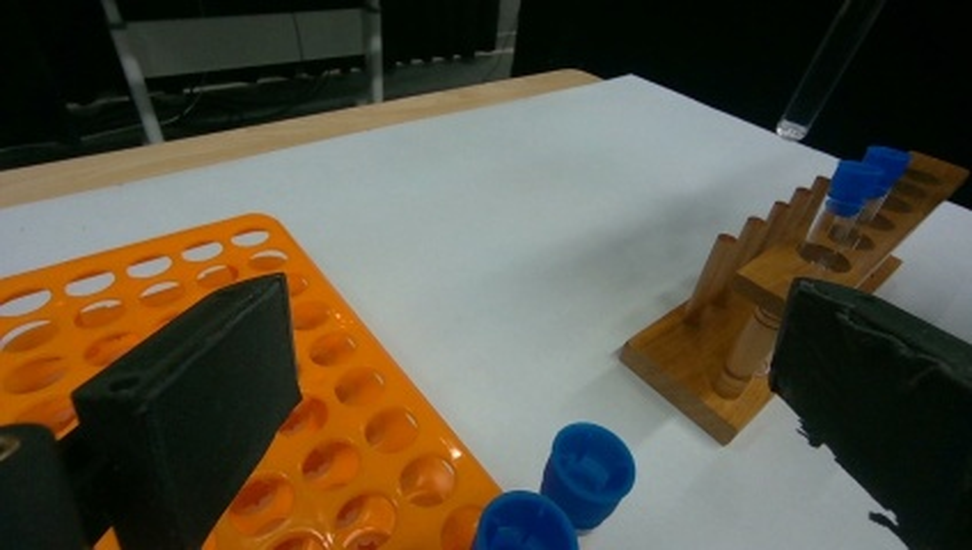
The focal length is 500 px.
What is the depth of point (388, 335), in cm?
27.1
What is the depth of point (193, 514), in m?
0.063
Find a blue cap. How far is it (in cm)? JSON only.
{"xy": [588, 473], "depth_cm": 9.5}
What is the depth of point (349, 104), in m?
2.059
